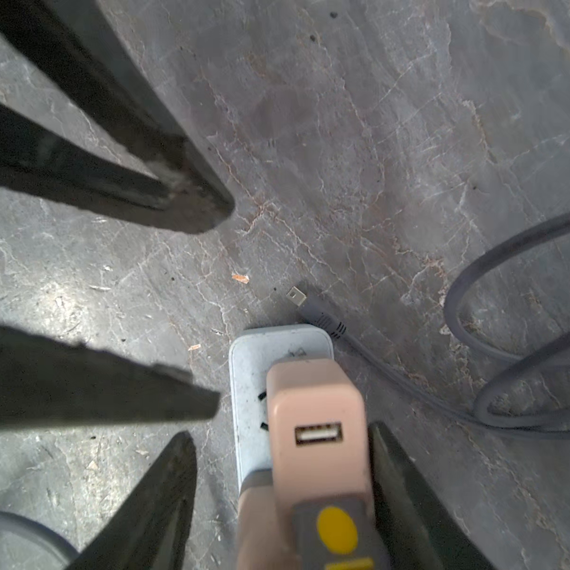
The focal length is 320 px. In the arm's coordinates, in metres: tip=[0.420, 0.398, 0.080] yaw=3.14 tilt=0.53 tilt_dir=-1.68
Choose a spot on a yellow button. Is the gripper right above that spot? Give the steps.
Yellow button: pixel (338, 530)
Going straight down, the gripper lands at: (276, 458)
Gap right in the image: about 0.014 m
Gap up in the image: about -0.006 m
Image right, in the arm's axes = (cos(yaw), sin(yaw)) = (cos(3.14), sin(3.14)) = (-1.000, 0.002)
Image up, in the arm's axes = (-sin(yaw), cos(yaw)) = (-0.002, -1.000)
Move = gap right * image right + gap up * image up = 0.014 * (-1.000, 0.002) + (-0.006) * (-0.002, -1.000) = (-0.014, 0.006) m
Goal = tip + move = (0.420, 0.398) + (-0.014, 0.006) = (0.406, 0.404) m
Distance to move = sqrt((-0.014)^2 + 0.006^2) = 0.015 m
Lined up (within 0.02 m)? 0.015 < 0.02, so yes
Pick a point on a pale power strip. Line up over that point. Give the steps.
Pale power strip: pixel (253, 365)
Going straight down, the gripper lands at: (276, 458)
Gap right in the image: about -0.007 m
Gap up in the image: about 0.020 m
Image right, in the arm's axes = (cos(yaw), sin(yaw)) = (cos(3.14), sin(3.14)) = (-1.000, 0.002)
Image up, in the arm's axes = (-sin(yaw), cos(yaw)) = (-0.002, -1.000)
Move = gap right * image right + gap up * image up = -0.007 * (-1.000, 0.002) + 0.020 * (-0.002, -1.000) = (0.007, -0.020) m
Goal = tip + move = (0.420, 0.398) + (0.007, -0.020) = (0.427, 0.378) m
Distance to move = sqrt(0.007^2 + (-0.020)^2) = 0.021 m
Lined up before the move (within 0.02 m)? 0.021 >= 0.02, so no
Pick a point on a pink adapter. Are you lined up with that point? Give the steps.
Pink adapter: pixel (313, 394)
Going straight down, the gripper lands at: (276, 458)
Gap right in the image: about 0.009 m
Gap up in the image: about 0.021 m
Image right, in the arm's axes = (cos(yaw), sin(yaw)) = (cos(3.14), sin(3.14)) = (-1.000, 0.002)
Image up, in the arm's axes = (-sin(yaw), cos(yaw)) = (-0.002, -1.000)
Move = gap right * image right + gap up * image up = 0.009 * (-1.000, 0.002) + 0.021 * (-0.002, -1.000) = (-0.009, -0.021) m
Goal = tip + move = (0.420, 0.398) + (-0.009, -0.021) = (0.411, 0.377) m
Distance to move = sqrt((-0.009)^2 + (-0.021)^2) = 0.023 m
Lined up (within 0.02 m)? 0.023 >= 0.02, so no
